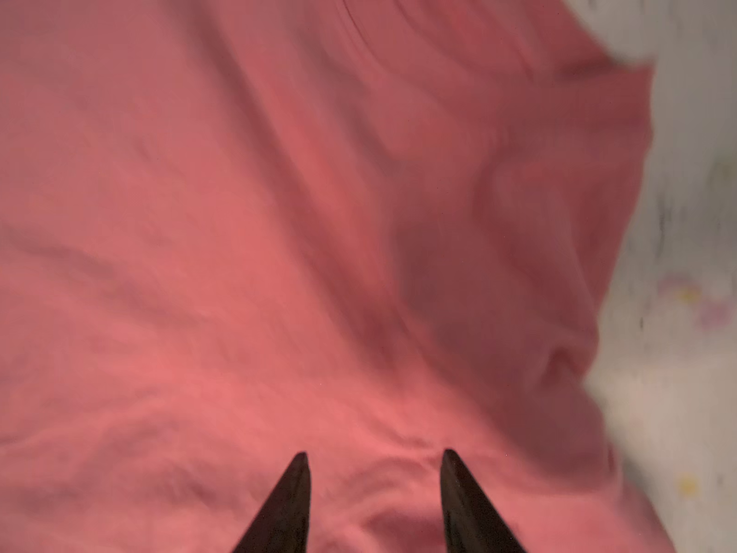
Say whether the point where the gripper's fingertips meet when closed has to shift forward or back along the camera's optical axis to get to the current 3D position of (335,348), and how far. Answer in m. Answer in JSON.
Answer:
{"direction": "forward", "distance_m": 0.052}

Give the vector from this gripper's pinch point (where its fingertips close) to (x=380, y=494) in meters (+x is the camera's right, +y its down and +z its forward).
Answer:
(0.006, 0.043, 0.051)

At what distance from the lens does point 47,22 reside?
0.552 feet

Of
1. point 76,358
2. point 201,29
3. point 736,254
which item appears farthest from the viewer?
point 76,358

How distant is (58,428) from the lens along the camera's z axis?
17.7cm

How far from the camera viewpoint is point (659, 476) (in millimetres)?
125

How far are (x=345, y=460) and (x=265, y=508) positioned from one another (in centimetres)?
8.3

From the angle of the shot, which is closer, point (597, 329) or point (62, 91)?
point (597, 329)

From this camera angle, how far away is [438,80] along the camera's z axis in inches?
5.31

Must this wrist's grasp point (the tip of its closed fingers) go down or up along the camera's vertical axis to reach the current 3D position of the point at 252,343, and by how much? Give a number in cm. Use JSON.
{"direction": "up", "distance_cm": 2.2}

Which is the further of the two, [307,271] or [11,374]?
[11,374]

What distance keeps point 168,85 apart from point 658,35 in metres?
0.213

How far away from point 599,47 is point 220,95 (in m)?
0.165

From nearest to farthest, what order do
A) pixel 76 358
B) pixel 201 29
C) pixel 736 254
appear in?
pixel 736 254, pixel 201 29, pixel 76 358

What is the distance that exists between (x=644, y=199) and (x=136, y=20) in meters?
0.246

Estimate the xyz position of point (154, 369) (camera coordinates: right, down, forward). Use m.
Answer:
(-0.112, 0.046, 0.162)

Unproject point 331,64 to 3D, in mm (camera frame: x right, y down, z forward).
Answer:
(-17, -89, 142)

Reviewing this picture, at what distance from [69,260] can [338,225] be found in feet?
0.507

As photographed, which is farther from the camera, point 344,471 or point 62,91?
point 62,91

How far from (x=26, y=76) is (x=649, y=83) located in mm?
301

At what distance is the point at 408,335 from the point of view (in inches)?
5.41

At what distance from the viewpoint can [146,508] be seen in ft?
0.550

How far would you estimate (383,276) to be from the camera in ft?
0.456

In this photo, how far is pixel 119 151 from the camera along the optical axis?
163 millimetres

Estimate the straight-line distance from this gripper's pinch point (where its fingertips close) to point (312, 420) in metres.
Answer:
0.061

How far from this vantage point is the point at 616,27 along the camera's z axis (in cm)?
12.4

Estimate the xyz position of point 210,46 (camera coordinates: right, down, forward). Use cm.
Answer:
(-7.6, -10.3, 15.1)
